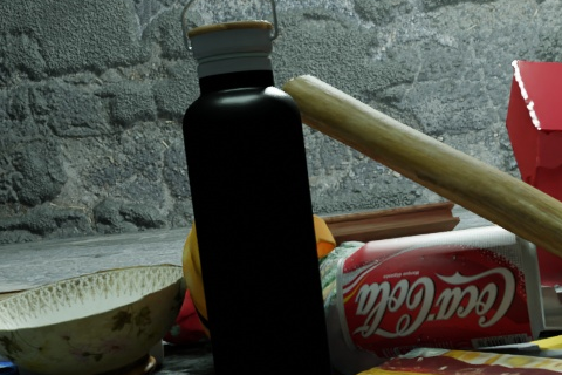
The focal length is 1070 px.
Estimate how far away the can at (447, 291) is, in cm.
57.8
